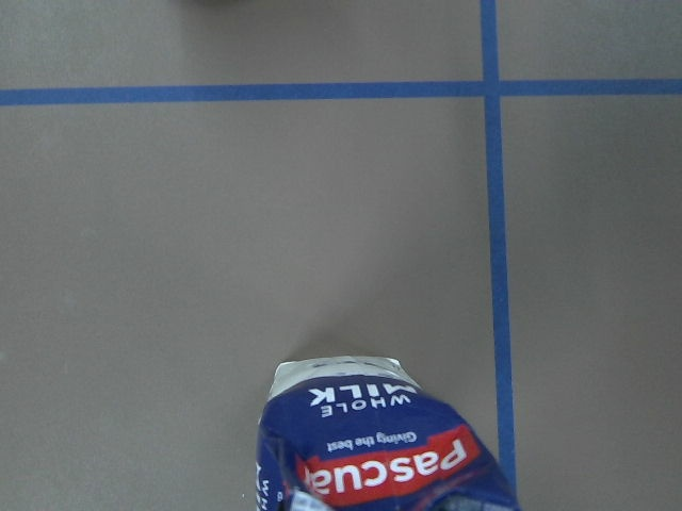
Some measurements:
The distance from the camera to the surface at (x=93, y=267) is 30.6 centimetres.
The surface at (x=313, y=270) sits 31.0 centimetres from the camera.
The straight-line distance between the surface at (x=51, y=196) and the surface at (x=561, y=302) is 32.6 centimetres.
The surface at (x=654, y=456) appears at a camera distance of 31.1 centimetres.
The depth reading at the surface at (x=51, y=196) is 30.7 centimetres.
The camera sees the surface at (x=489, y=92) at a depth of 31.7 centimetres.
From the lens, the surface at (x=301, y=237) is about 31.0 centimetres away.
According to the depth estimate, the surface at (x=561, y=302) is 31.3 centimetres from the camera.
